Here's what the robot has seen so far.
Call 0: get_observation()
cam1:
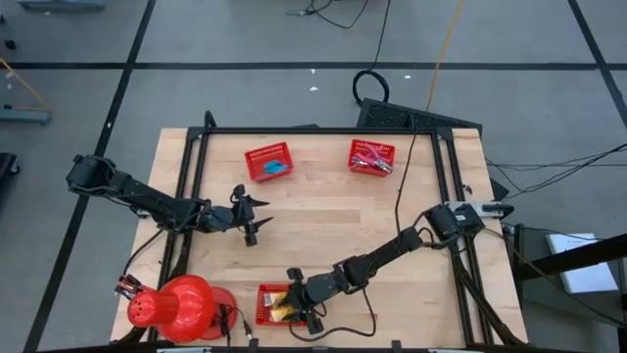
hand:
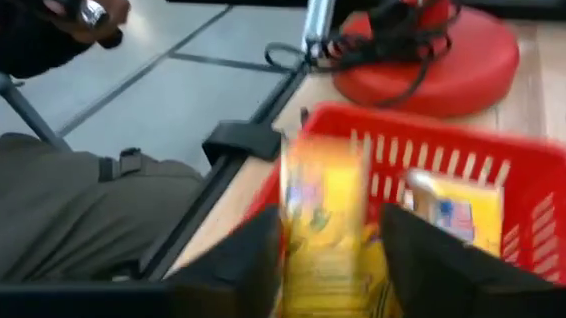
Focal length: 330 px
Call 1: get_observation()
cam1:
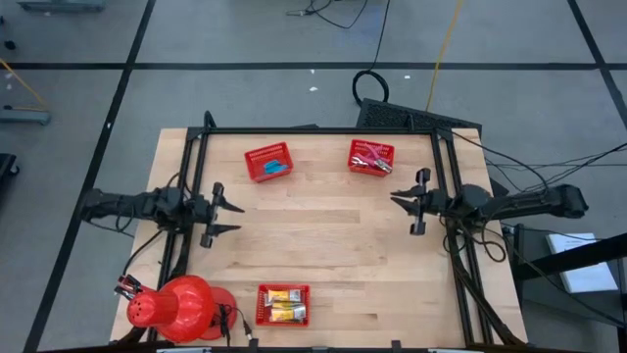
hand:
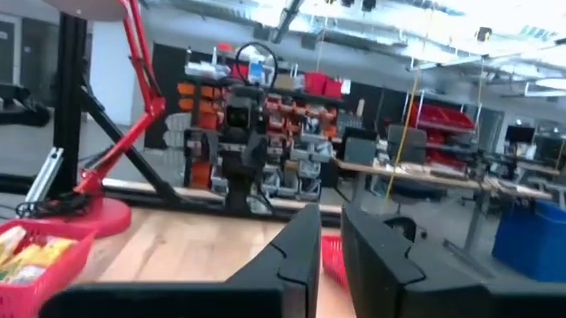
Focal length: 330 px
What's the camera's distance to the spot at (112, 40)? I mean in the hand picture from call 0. ~0.35 m
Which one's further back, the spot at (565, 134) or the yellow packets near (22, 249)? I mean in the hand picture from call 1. The spot at (565, 134)
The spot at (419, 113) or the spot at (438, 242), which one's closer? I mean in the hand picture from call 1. The spot at (438, 242)
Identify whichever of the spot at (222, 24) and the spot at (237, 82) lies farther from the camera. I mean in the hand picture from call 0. The spot at (222, 24)
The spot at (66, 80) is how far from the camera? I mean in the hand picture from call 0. ~1.81 m
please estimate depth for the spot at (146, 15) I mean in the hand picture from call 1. ~4.52 m
